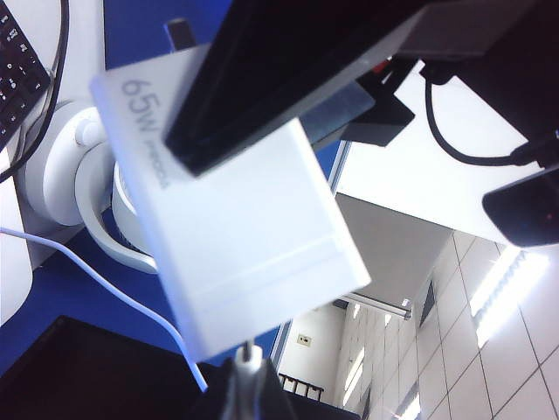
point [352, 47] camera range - 0.083 m
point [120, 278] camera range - 0.723 m
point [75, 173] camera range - 0.643 m
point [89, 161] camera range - 0.630 m
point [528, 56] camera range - 0.141 m
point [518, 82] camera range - 0.147 m
